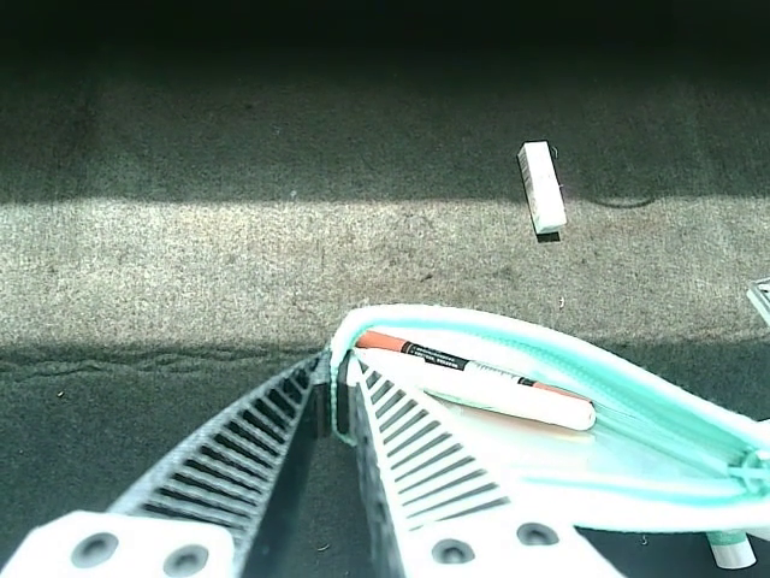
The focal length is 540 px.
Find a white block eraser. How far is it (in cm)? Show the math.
Position in the image: (542, 186)
Opposite edges: (530, 142), (553, 231)
Apparent span = √((553 − 530)² + (231 − 142)²) = 92 px
Actual span ≈ 5.9 cm
Distance = focal length × actual span / apparent span = 540 × 5.9 / 92 = 34.6 cm
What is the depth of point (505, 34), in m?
0.367
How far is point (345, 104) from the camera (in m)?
0.351
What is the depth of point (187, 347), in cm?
31.1
